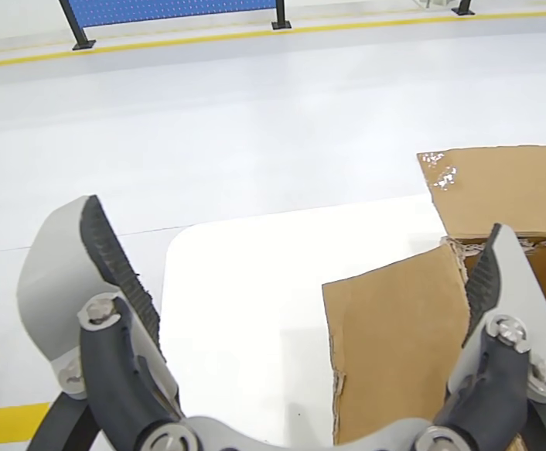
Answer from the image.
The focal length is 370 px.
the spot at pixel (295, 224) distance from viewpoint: 1.7 feet
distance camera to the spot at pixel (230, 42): 8.3 feet
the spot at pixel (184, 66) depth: 7.7 feet
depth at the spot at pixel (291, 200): 5.0 feet
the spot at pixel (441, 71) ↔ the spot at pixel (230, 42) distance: 4.7 feet
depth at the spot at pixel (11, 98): 7.3 feet
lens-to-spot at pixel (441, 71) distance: 7.0 feet
